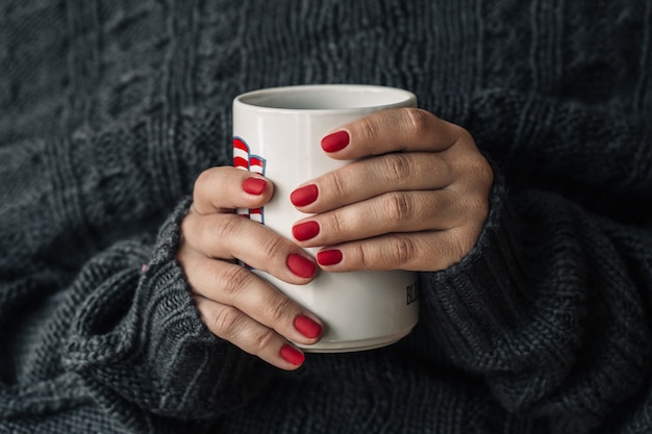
<question>200 millimetres: is the white ceramic mug located at <298, 161> wider than that?</question>
<answer>no</answer>
<question>What is the longest dimension of the mug rim? Roughly is fine.</question>
<answer>84 millimetres</answer>
<question>How far away from the viewer does the white ceramic mug located at <298, 161> sit? Roughly is fine.</question>
<answer>539 millimetres</answer>
<question>From the camera, how far is the mug rim? Roughly is fine.</question>
<answer>594 millimetres</answer>
